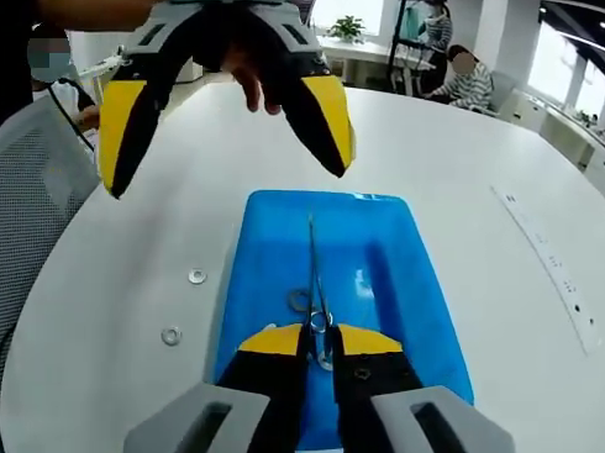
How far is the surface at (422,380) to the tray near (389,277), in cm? roughly 9.0 cm
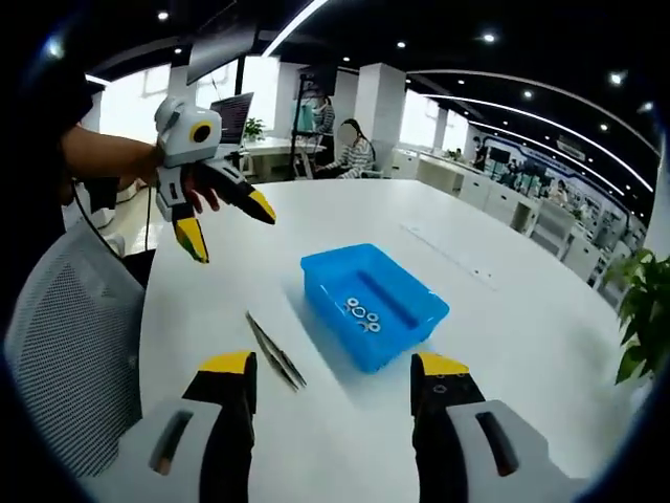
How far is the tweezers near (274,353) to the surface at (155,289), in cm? roughly 22.8 cm
